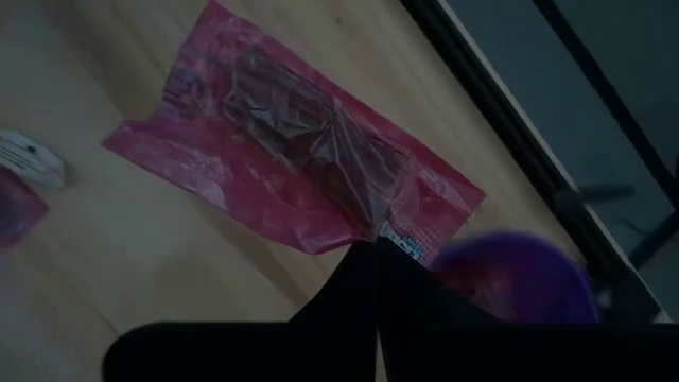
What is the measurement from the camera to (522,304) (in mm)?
285

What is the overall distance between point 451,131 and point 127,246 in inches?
12.37

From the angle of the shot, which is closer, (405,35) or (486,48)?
(405,35)

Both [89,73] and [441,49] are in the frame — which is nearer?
[89,73]

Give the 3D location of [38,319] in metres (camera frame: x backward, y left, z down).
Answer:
(-0.277, 0.246, 0.102)

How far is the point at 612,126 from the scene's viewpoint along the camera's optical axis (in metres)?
1.33

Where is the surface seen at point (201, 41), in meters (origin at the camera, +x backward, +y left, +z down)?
(-0.118, 0.048, -0.052)

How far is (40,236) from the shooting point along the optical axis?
0.919ft

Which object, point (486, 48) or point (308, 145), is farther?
point (486, 48)

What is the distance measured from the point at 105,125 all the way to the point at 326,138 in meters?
0.27

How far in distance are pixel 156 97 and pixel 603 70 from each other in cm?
162.0

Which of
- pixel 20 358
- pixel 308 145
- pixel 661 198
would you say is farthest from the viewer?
pixel 661 198

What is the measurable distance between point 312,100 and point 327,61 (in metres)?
0.23

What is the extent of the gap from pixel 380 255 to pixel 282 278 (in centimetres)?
23.6

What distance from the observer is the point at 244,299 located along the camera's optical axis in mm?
305

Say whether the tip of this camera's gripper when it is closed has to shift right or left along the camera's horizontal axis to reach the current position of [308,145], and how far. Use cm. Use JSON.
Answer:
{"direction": "left", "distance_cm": 2.1}

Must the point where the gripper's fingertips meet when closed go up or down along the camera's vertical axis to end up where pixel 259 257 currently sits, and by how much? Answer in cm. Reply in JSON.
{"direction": "down", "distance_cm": 3.8}

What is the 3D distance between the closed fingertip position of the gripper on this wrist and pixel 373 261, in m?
0.02

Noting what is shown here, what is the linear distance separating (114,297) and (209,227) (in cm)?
9.6

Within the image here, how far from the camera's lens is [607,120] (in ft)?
4.36

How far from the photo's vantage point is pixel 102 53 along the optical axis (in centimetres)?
29.4

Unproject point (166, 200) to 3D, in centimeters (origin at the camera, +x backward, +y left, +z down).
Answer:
(-29.8, 15.2, 0.5)

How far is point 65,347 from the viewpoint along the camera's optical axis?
0.917 ft

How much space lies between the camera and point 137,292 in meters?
0.29

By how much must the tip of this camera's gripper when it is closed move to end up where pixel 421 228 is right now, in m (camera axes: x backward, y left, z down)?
(0.000, -0.015, -0.008)

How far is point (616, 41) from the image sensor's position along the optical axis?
4.439ft

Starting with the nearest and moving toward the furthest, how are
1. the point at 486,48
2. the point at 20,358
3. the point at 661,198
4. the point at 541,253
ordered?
the point at 541,253 < the point at 20,358 < the point at 486,48 < the point at 661,198
